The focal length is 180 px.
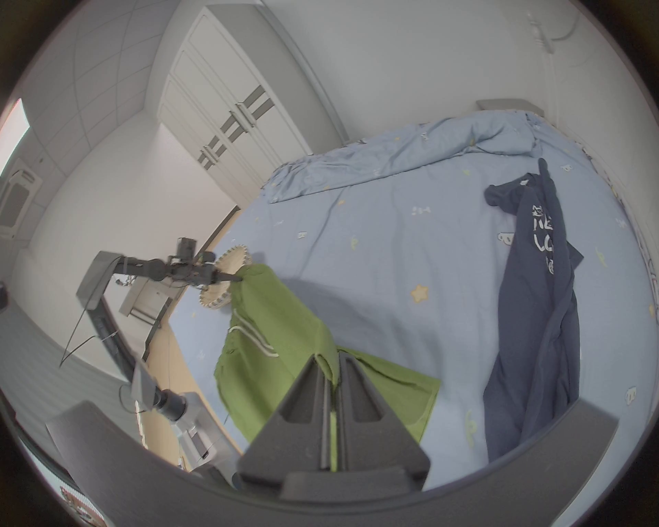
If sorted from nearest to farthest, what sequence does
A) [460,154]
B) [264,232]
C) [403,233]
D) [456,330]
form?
1. [456,330]
2. [403,233]
3. [460,154]
4. [264,232]

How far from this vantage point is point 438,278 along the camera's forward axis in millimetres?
306

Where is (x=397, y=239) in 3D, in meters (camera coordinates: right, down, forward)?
(0.164, -0.058, 0.409)

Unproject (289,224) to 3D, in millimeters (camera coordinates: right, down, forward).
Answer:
(-165, -163, 727)

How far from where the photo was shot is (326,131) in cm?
132.7

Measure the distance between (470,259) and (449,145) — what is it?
0.472m

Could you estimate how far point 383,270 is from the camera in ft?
1.237

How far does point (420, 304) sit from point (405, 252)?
0.129 metres

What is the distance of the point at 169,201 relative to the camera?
6.579 feet

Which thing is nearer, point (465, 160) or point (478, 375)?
point (478, 375)

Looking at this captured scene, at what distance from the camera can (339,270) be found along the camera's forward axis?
17.39 inches

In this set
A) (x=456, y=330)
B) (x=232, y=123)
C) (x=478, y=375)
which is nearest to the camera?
(x=478, y=375)

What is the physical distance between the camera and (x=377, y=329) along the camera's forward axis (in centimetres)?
30.9

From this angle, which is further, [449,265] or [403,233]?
[403,233]

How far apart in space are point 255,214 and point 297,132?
68.8 centimetres

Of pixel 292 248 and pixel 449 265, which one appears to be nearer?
pixel 449 265

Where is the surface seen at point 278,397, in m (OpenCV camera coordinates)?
(-0.095, 0.253, 0.279)

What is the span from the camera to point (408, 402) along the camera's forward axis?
0.660 ft

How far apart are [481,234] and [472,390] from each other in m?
0.298

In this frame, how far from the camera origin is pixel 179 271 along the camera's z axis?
0.392 metres

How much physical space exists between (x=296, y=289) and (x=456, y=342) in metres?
0.381

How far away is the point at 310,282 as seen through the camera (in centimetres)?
46.4

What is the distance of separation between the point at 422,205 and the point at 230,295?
24.68 inches
